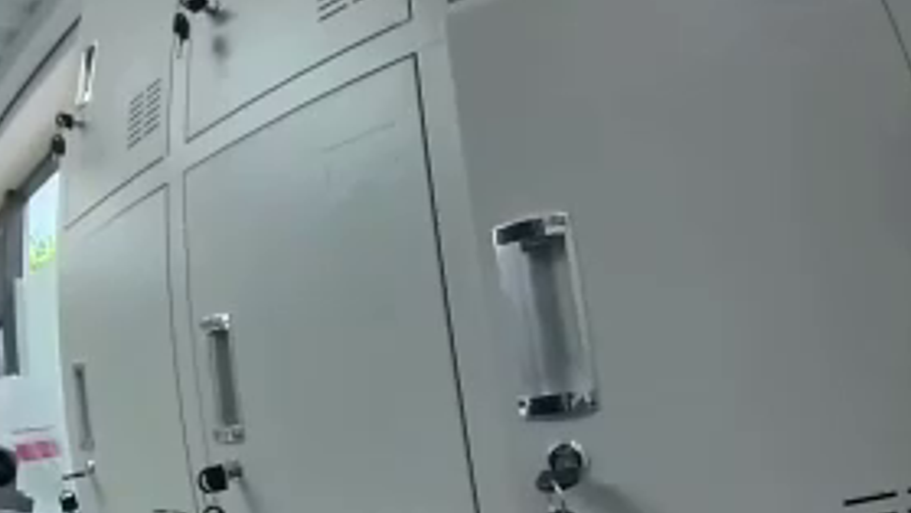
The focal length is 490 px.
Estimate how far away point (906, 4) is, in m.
0.196
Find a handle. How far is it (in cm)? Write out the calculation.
Pixel: (540, 318)
Opposite edges: (529, 216), (561, 416)
Span in pixels = sqrt((561 - 529)^2 + (416 - 216)^2) = 203 px
True span: about 10.6 cm
Distance from the camera = focal length * true span / span in pixels = 490 * 10.6 / 203 = 25.6 cm
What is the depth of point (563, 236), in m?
0.253
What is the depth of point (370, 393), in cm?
31.6
